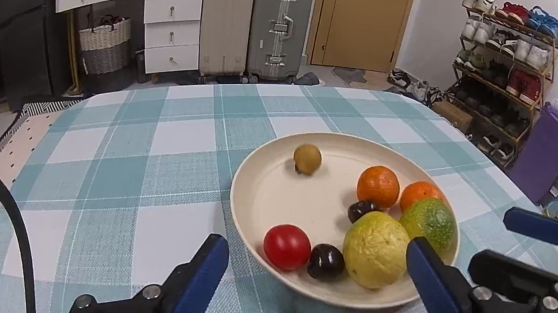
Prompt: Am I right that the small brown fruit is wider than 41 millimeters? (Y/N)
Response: N

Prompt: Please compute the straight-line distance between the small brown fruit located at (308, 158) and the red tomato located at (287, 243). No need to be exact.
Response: 105 millimeters

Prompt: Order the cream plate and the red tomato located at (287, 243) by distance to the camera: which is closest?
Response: the red tomato

